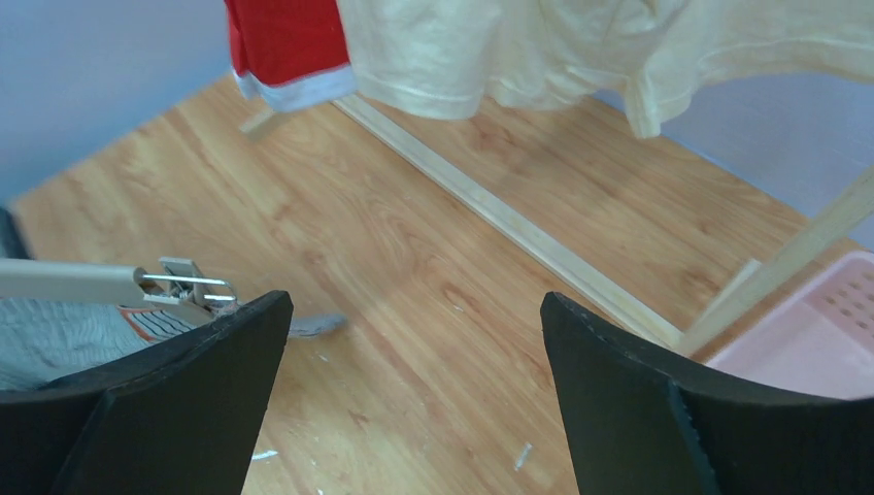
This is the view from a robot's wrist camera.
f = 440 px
Would a robot that picked up the pink basket seen at (805, 351) and carried it to the cream garment seen at (444, 52) need to move it farther from the camera or closer to the camera?

closer

Moving the pink basket seen at (805, 351) horizontally to reach the red fabric seen at (287, 31): right or left?

left

Is the cream garment seen at (444, 52) down or up from the pink basket seen at (805, 351) as it appears in the image?

up

Relative to the pink basket seen at (805, 351), tell me if the cream garment seen at (444, 52) is right or left in the image.

left

Tell me whether the red fabric seen at (287, 31) has to head closer to the camera or farther from the camera to reach the pink basket seen at (805, 351).

farther

Quick one: in the image, is the pink basket seen at (805, 351) down or up from the red fabric seen at (287, 31)?

down

